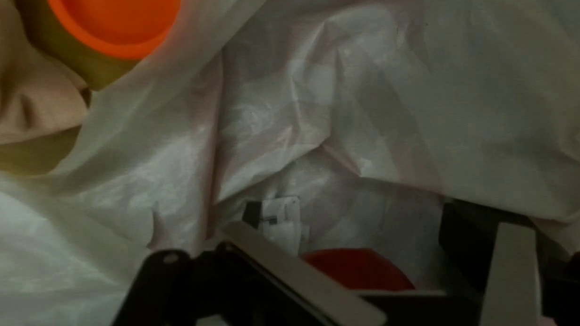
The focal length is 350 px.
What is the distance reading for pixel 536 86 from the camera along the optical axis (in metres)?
0.192

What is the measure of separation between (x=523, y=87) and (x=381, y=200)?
9.9 cm

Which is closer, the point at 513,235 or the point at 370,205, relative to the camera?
the point at 513,235

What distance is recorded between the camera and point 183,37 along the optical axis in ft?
0.464

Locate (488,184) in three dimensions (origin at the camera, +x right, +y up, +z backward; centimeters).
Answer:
(11.0, -1.2, -19.2)

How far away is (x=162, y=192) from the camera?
0.590 ft

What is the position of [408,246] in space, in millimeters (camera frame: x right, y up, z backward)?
(69, -48, -201)

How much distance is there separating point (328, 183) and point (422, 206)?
0.182 ft

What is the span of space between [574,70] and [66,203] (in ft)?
0.917

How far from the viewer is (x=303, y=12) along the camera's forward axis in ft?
0.587

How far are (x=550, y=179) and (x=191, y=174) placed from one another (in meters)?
0.201

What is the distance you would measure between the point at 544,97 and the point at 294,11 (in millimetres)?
145

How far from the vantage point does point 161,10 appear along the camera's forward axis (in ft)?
0.423

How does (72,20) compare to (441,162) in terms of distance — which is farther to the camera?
(441,162)

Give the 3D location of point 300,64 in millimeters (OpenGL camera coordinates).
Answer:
(6, 51, -181)

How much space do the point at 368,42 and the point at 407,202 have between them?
0.299ft

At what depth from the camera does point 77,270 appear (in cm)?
17.0

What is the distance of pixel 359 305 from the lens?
0.078 m

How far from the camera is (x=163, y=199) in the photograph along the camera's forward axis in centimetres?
18.0

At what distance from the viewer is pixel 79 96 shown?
171 mm

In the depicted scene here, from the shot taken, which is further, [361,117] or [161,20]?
[361,117]
